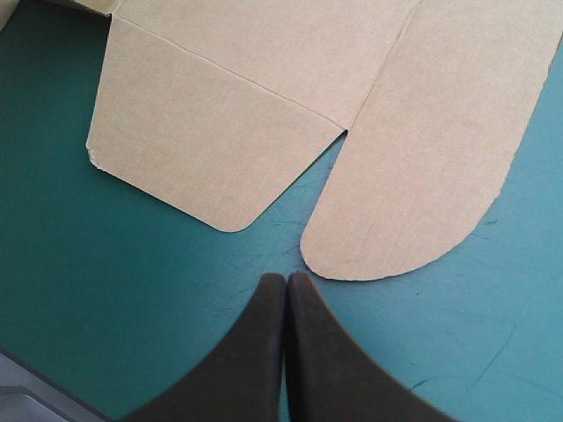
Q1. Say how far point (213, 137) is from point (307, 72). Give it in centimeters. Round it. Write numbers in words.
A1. seven centimetres

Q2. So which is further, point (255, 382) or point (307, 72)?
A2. point (307, 72)

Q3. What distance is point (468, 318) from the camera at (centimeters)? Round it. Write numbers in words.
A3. twenty-two centimetres

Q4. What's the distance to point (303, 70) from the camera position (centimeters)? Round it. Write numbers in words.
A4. twenty-six centimetres

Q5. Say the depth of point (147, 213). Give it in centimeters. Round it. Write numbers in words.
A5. twenty-seven centimetres

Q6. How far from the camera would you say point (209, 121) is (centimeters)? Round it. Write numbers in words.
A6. twenty-six centimetres

